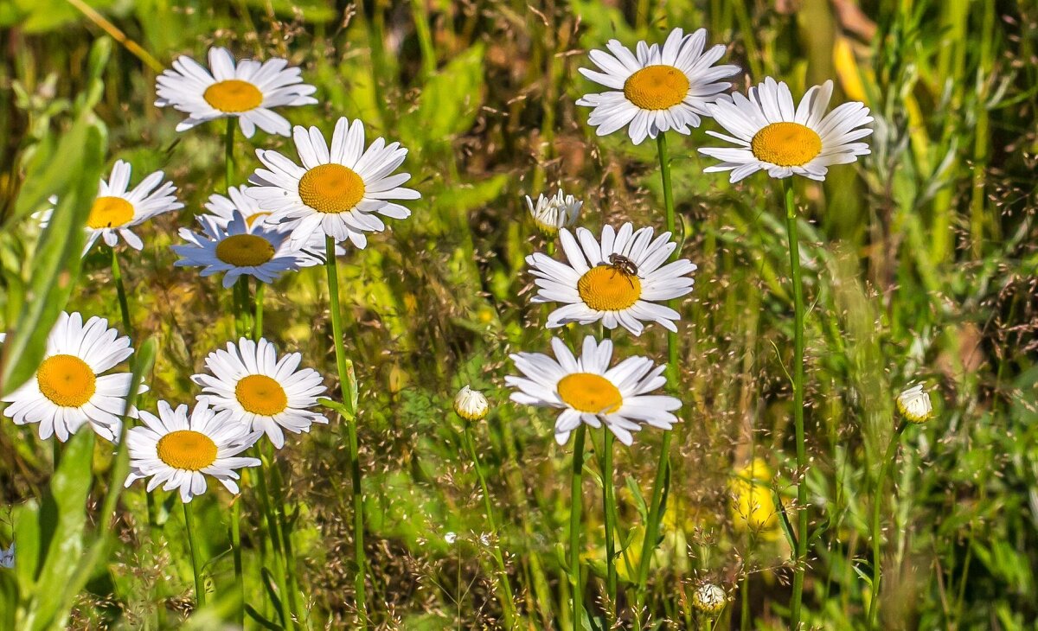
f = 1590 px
(1) Please report the distance between the lens and the daisy flower at (x=787, y=133). Answer in millimetres. Leave out the unit.
Solution: 470
(2) Any idea how far the daisy flower at (x=787, y=133) is from the yellow flower center at (x=785, y=144), in millimetres? Leave out the unit.
Solution: 6
(3) So how far away from us is the green stem at (x=673, y=382) in this picture, in millimetres? Leave out the unit.
Solution: 469
(4) Quick one: depth of the surface at (x=600, y=248), in millimetres? Leave out the unit.
Solution: 480
(5) How far does the yellow flower center at (x=785, y=144) lie from the point of view of this shot, in millimetres? Leave out the unit.
Solution: 466
(6) What distance separates the surface at (x=387, y=374) from the camera, in millimetres? Leave out the unit.
Solution: 598
(7) what is distance of the surface at (x=247, y=264) to the camera
Answer in millimetres. Leave out the unit.
Solution: 500
